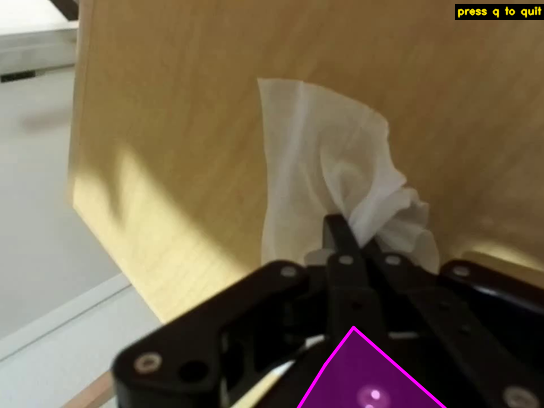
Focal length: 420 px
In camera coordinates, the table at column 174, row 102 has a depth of 23 cm.
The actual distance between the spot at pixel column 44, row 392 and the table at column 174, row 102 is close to 89 cm.
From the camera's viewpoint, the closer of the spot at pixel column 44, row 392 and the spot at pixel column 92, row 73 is the spot at pixel column 92, row 73.
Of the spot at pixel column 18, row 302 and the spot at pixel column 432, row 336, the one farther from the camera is the spot at pixel column 18, row 302.
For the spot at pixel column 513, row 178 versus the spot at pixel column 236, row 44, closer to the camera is the spot at pixel column 513, row 178.
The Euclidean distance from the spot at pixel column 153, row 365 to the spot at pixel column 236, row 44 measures 14 cm.
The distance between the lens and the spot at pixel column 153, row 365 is 9 cm.
